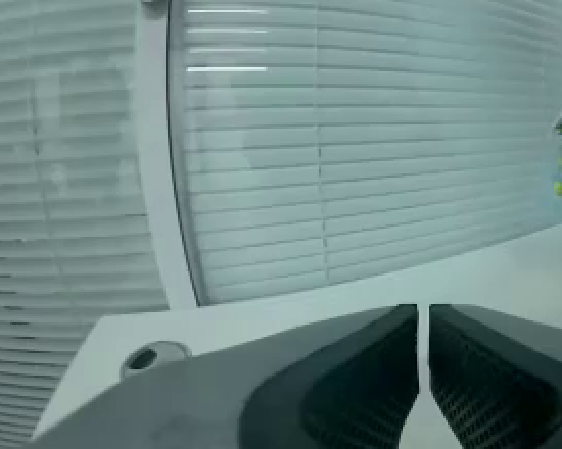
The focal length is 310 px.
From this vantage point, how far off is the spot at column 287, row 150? 331 mm
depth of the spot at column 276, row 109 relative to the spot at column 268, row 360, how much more 235 mm
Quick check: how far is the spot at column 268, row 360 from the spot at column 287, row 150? 274 mm
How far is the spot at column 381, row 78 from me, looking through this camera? 305 mm
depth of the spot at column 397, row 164 343 mm
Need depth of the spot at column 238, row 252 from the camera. 369 mm
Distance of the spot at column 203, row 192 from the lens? 343 mm
